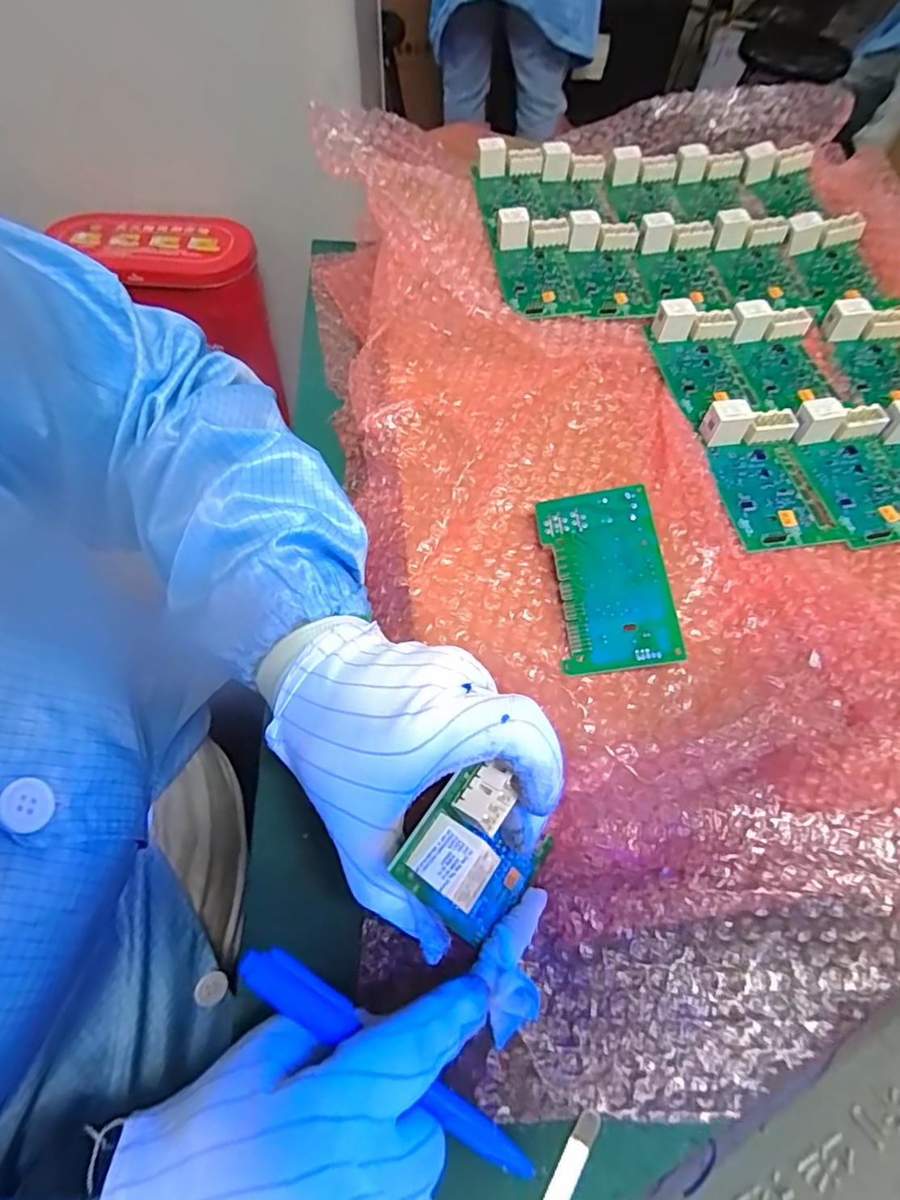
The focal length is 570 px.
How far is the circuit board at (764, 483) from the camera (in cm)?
34.1
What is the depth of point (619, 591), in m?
0.298
